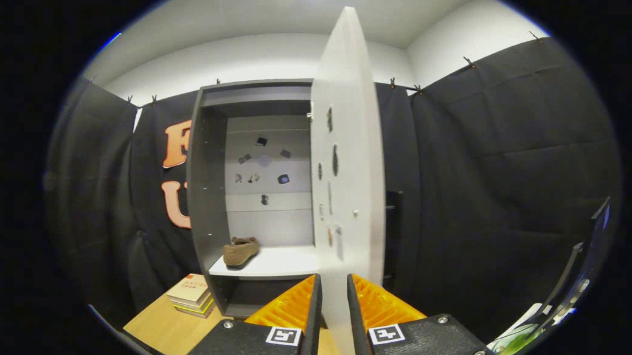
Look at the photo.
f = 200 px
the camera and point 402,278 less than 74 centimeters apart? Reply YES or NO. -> NO
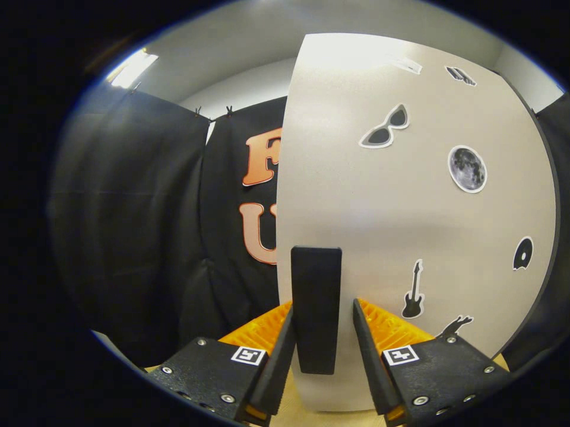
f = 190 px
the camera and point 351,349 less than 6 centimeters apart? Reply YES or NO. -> NO
